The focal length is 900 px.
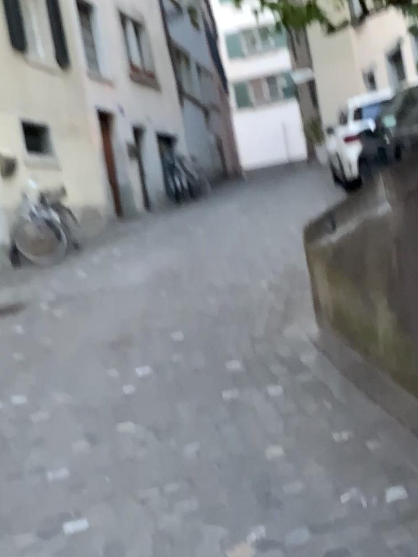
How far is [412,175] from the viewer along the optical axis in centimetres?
404

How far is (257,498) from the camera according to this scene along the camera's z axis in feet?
11.3

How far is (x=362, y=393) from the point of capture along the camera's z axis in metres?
4.32

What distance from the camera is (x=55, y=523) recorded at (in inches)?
140

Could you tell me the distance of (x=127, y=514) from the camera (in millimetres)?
3521

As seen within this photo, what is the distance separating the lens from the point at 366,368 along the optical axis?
458cm

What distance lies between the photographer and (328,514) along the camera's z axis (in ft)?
10.5

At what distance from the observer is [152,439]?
4294 millimetres
